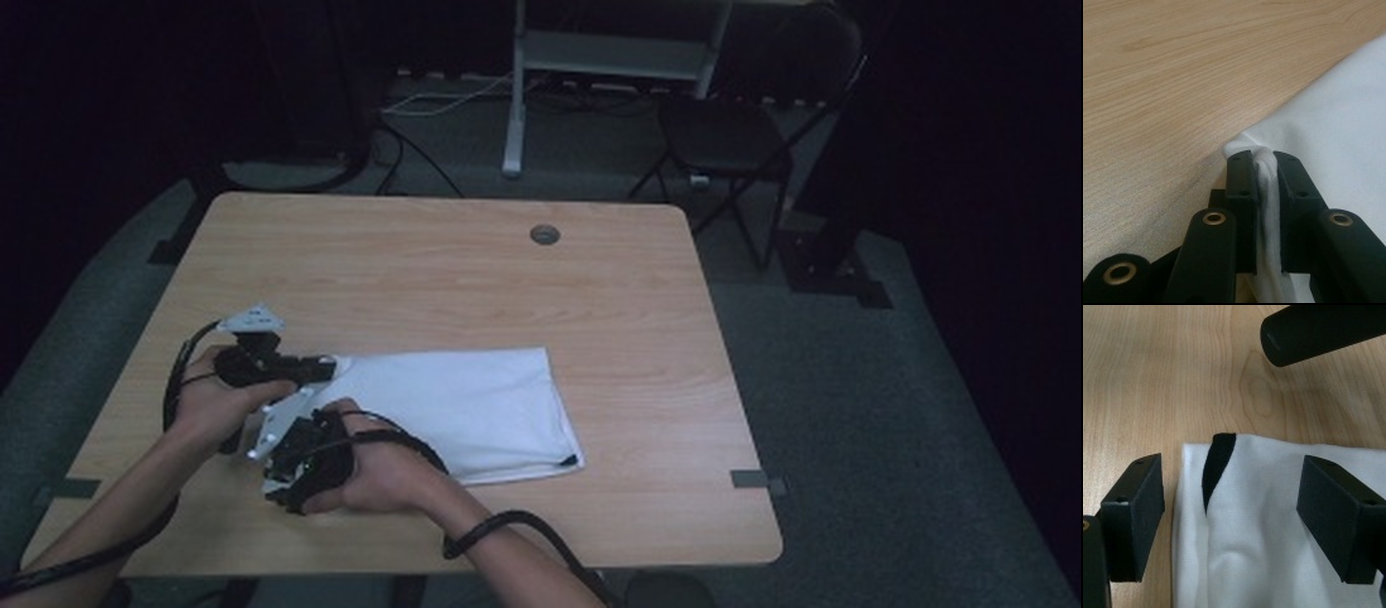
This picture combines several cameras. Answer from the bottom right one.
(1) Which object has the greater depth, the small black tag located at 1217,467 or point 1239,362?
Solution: Point 1239,362 is more distant.
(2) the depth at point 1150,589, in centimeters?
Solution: I'd say 9.7 cm.
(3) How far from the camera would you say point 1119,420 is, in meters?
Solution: Roughly 0.125 m from the viewpoint.
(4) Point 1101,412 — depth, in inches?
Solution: About 4.9 in from the camera.
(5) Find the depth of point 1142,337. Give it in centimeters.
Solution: Depth: 15.1 cm.
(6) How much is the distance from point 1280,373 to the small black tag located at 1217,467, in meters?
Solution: About 0.073 m apart.
